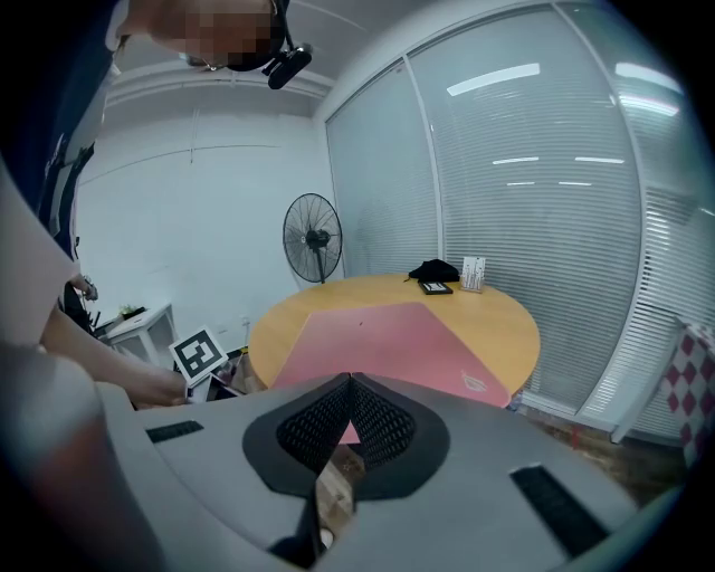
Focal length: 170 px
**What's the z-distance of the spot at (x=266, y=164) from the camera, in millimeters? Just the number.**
1310

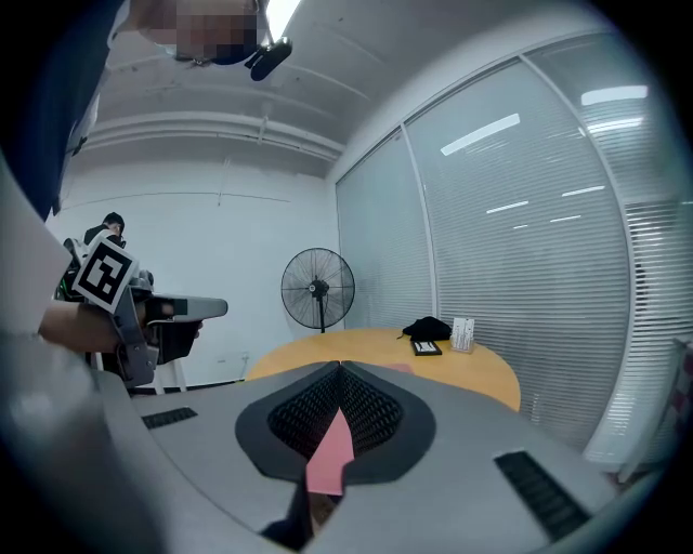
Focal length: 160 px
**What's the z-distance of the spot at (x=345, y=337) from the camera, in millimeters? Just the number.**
930

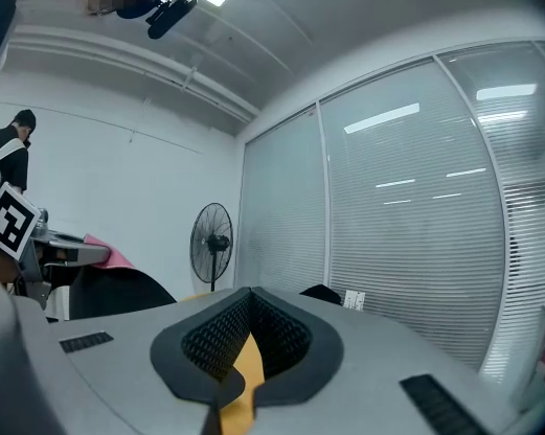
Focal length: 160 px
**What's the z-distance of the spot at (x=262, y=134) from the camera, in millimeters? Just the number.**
1732

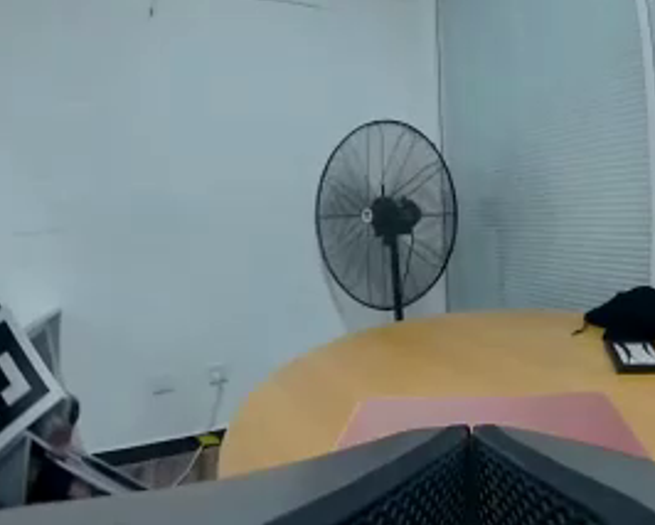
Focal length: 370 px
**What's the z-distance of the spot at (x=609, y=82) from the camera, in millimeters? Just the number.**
791

